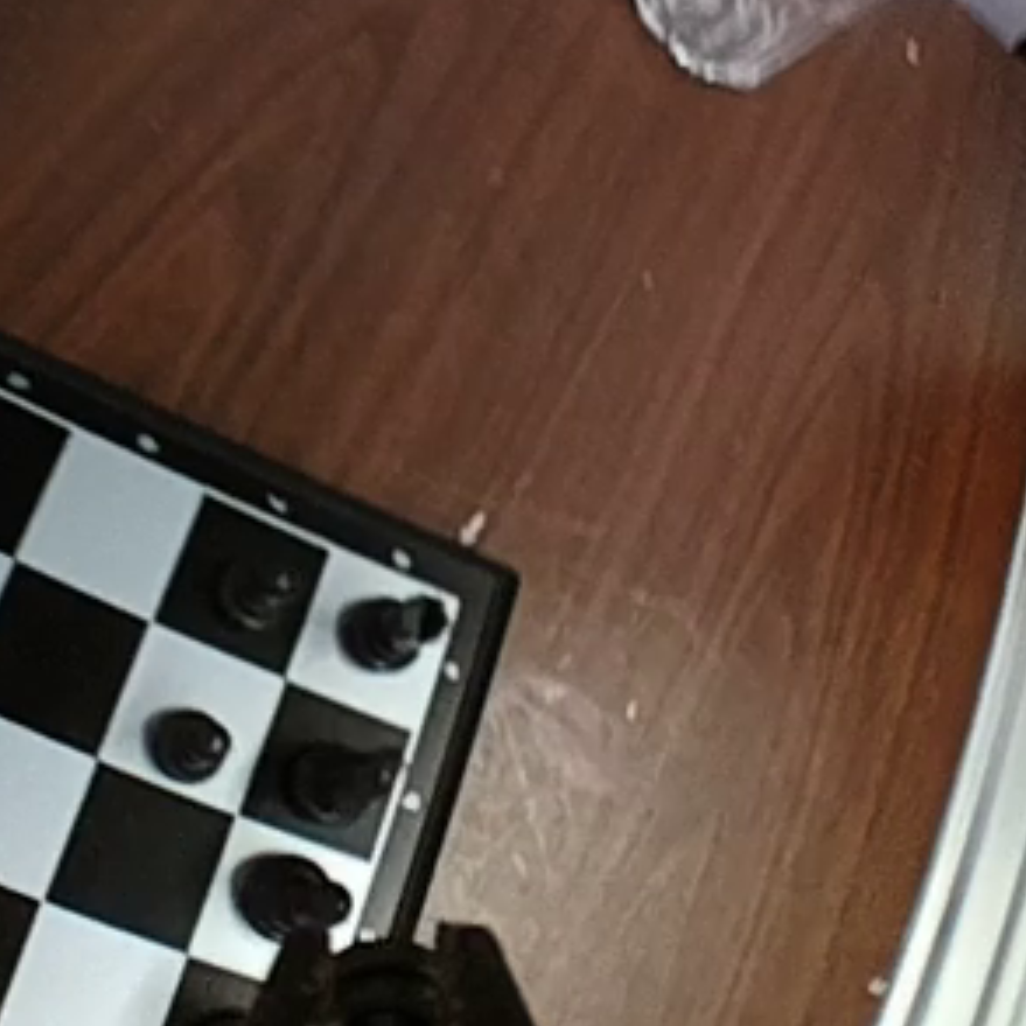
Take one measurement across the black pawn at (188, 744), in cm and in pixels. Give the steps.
Physical size ≈ 1.7 cm
Endpoints: (157, 714), (217, 773)
Size in pixels = sqrt((217 - 157)^2 + (773 - 714)^2) = 84 px
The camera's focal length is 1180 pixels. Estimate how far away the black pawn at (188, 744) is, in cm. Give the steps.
Depth = focal length * physical size / size in pixels = 1180 * 1.7 / 84 = 23.9 cm
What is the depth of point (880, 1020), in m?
0.287
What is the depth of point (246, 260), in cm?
29.9
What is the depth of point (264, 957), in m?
0.223
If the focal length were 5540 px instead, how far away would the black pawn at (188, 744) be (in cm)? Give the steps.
Depth = focal length * physical size / size in pixels = 5540 * 1.7 / 84 = 112.1 cm
